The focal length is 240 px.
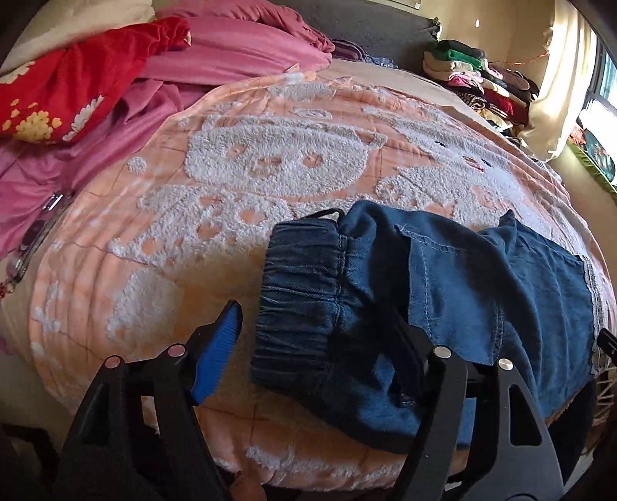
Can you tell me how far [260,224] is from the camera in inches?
7.40

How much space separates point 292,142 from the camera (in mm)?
272

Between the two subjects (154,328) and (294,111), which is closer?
(154,328)

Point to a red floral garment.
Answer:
[66, 96]

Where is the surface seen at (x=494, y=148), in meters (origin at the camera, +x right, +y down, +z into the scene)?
(0.447, -0.233, 0.402)

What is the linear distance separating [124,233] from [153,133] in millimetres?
208

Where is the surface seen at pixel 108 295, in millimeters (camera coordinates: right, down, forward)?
(-148, 37, 128)

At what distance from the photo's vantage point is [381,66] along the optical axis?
1324 millimetres

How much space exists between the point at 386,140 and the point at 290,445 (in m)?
0.35

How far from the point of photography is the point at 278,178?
23.4cm

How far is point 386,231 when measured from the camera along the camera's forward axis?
12.0 cm

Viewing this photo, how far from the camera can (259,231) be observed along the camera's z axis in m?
0.18

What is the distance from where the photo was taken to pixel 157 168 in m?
0.23

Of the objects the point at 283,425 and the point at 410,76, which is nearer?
the point at 283,425

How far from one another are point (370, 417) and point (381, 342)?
3.6 centimetres

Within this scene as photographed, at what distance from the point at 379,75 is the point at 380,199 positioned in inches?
41.32

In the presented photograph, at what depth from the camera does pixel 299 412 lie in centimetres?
11.6
